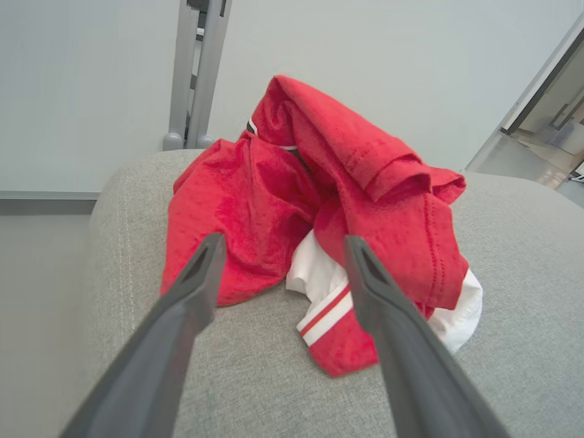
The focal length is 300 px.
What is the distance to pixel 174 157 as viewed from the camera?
346 millimetres

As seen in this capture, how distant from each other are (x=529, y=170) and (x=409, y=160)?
120.19 inches

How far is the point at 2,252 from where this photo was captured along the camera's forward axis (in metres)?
0.51

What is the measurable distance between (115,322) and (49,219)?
566 mm

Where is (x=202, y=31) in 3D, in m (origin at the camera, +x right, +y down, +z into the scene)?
(-0.158, -0.331, 0.510)

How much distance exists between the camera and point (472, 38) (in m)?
0.73

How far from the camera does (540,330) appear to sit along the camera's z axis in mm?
298

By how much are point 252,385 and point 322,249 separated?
0.324ft

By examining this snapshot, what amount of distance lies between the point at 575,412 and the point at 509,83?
3.114 feet

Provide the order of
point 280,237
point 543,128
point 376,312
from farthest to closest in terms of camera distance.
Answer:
1. point 543,128
2. point 280,237
3. point 376,312

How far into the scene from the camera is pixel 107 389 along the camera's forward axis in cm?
5.4

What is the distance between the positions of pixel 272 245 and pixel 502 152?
3.23m

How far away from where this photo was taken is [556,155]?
327.9cm

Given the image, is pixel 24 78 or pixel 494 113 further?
pixel 494 113

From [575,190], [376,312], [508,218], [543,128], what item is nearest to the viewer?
[376,312]

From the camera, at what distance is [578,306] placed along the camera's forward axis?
0.36 m

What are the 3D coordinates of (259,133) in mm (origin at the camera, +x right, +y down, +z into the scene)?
(-23, -62, 214)

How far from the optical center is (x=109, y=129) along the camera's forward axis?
0.55 meters

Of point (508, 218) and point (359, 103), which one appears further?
point (359, 103)

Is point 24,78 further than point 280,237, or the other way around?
point 24,78

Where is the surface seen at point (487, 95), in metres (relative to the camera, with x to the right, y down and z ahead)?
(0.571, -0.360, 0.893)

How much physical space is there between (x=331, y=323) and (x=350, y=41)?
0.62 metres

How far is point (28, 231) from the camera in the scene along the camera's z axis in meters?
0.56
